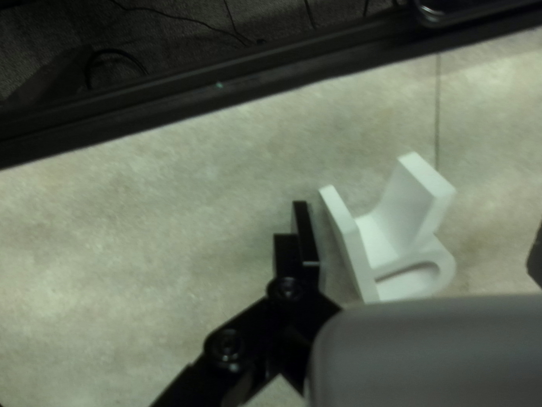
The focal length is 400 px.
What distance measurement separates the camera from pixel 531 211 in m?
0.257

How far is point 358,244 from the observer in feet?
0.634

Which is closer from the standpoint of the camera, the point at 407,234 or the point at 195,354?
the point at 407,234

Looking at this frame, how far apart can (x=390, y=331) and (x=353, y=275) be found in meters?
0.141

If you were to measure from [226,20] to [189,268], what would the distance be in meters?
0.886

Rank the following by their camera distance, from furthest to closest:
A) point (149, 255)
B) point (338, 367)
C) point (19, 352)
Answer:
point (19, 352), point (149, 255), point (338, 367)

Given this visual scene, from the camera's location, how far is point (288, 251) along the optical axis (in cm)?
13.0

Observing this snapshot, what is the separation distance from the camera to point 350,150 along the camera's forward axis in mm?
211

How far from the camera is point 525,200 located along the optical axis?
9.87 inches

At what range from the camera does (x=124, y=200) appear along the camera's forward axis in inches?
8.03

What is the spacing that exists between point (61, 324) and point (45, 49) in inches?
36.83

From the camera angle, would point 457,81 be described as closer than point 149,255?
Yes

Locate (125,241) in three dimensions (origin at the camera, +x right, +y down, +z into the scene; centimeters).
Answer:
(-7.9, 2.1, 21.7)

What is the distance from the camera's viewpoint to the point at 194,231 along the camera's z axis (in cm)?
22.1

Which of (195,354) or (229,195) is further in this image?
(195,354)

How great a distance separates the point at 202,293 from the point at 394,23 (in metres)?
0.180

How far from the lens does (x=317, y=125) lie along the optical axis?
7.89 inches

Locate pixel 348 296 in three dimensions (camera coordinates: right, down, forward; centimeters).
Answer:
(5.2, 6.2, 27.0)

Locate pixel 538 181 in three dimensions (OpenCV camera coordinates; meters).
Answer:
(0.159, -0.013, 0.244)

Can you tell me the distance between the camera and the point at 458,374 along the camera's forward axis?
6.7 centimetres

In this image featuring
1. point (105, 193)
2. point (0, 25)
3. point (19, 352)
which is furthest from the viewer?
point (0, 25)

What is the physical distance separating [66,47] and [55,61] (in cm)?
11.7

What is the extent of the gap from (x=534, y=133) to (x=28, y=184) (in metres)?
0.266
